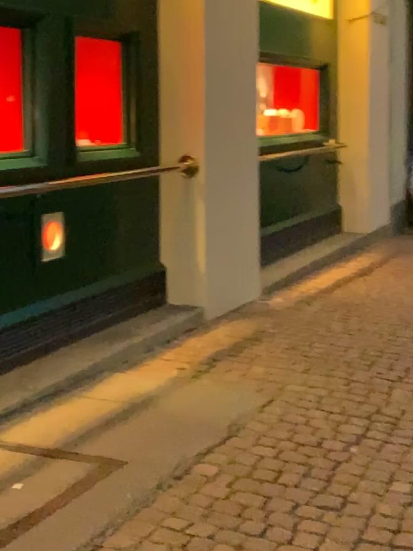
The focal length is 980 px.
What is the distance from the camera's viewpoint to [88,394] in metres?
4.50

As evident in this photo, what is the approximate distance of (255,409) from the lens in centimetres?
440

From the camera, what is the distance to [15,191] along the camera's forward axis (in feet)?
15.8

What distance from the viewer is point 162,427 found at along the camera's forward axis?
4.11 metres
